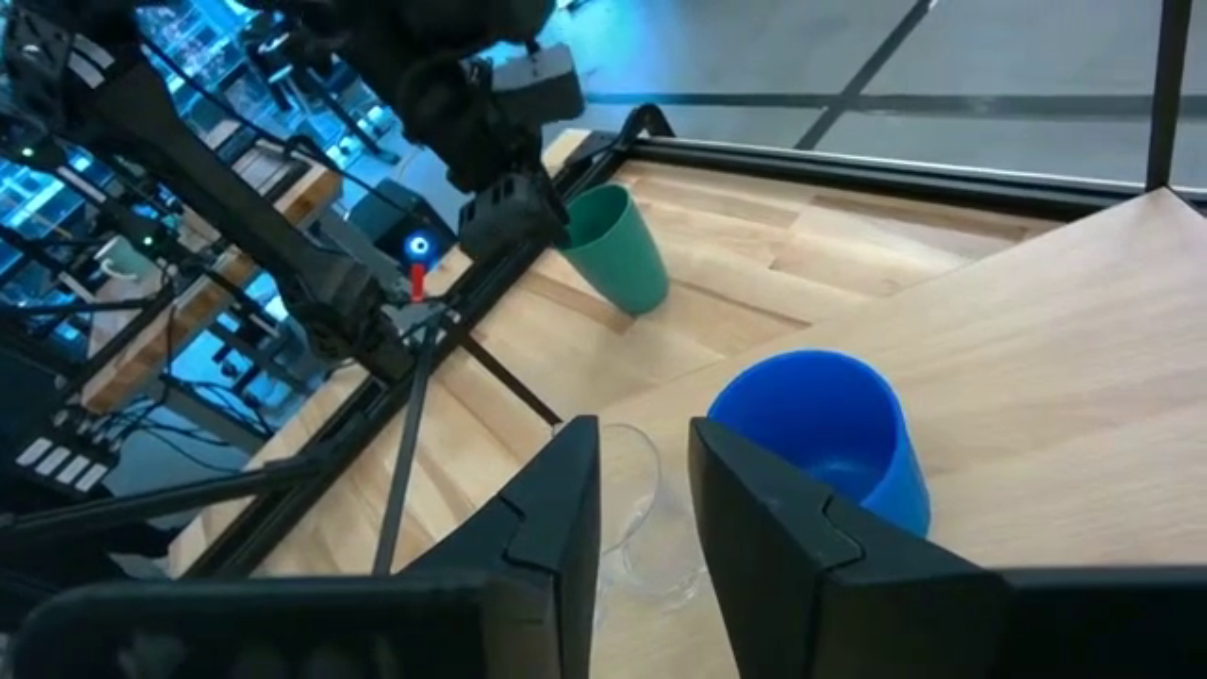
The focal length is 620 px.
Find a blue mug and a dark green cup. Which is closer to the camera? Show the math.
Blue mug: at (811, 404), depth: about 29.4 cm
Dark green cup: at (613, 255), depth: about 50.4 cm
Compare the depths: 29.4 < 50.4
Answer: blue mug
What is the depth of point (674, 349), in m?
0.518
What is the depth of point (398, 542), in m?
0.547
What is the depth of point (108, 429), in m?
1.525
